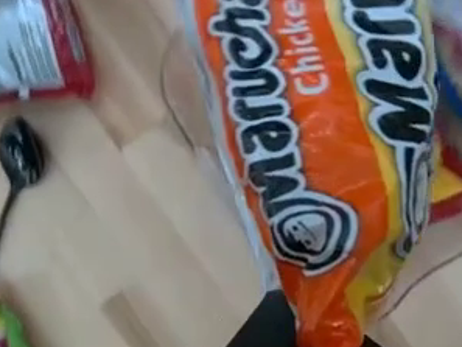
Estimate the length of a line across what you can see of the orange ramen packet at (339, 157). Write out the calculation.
Actual size ≈ 3.4 cm
Opposite edges: (238, 183), (434, 133)
Size in pixels = √((434 - 238)² + (183 - 133)²) = 202 px
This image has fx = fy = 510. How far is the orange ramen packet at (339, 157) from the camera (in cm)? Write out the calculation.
Distance from the camera = focal length × actual size / size in pixels = 510 × 3.4 / 202 = 8.6 cm
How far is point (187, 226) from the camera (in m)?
0.365
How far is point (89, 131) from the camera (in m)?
0.364
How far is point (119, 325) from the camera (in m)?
0.386
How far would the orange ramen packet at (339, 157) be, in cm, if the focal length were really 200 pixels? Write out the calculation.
Distance from the camera = focal length × actual size / size in pixels = 200 × 3.4 / 202 = 3.4 cm
